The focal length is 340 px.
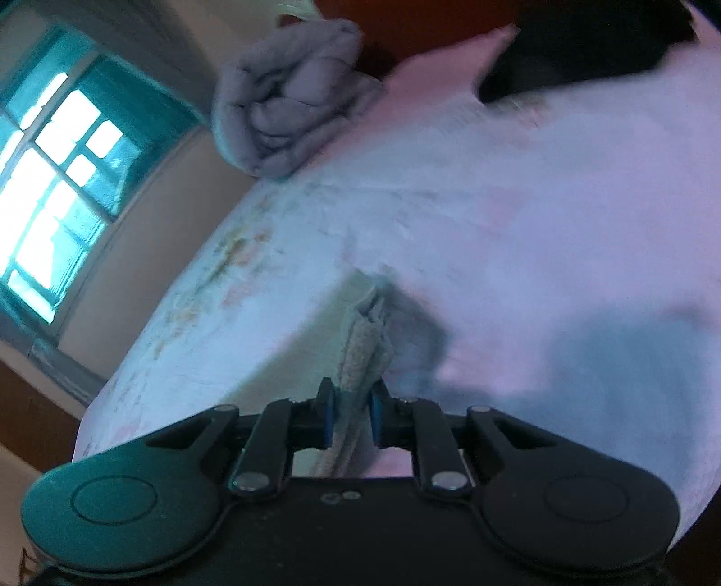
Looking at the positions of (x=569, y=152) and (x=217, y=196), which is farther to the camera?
(x=217, y=196)

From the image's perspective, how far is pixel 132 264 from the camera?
4.841 ft

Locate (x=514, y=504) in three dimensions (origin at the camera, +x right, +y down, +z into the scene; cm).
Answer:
(2.8, 3.5, 4.7)

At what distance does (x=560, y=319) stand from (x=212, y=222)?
68.51 inches

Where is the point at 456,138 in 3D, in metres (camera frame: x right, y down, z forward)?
(0.122, -0.209, 0.363)

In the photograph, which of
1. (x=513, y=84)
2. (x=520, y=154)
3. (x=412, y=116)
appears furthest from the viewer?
(x=412, y=116)

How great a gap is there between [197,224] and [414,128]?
1.444 m

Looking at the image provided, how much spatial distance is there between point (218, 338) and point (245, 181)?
55.55 inches

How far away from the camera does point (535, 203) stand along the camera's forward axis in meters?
0.217

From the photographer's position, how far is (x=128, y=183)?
146.6 centimetres

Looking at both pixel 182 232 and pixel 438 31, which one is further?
pixel 182 232

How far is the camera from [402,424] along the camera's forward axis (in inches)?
3.63

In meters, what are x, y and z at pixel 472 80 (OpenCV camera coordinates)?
(0.194, -0.383, 0.446)

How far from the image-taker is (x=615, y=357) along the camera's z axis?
12.4 cm

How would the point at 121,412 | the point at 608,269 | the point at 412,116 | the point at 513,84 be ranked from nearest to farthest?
the point at 608,269 < the point at 513,84 < the point at 412,116 < the point at 121,412

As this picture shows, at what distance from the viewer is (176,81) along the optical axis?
1193 millimetres

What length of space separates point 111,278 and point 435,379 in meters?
1.863

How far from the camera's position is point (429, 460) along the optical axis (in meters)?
0.066

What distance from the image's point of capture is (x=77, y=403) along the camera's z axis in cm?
147.2

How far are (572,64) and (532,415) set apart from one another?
0.394 meters

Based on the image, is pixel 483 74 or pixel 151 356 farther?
pixel 151 356

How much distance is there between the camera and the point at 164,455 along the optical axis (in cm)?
6.0

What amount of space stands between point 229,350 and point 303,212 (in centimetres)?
25.8
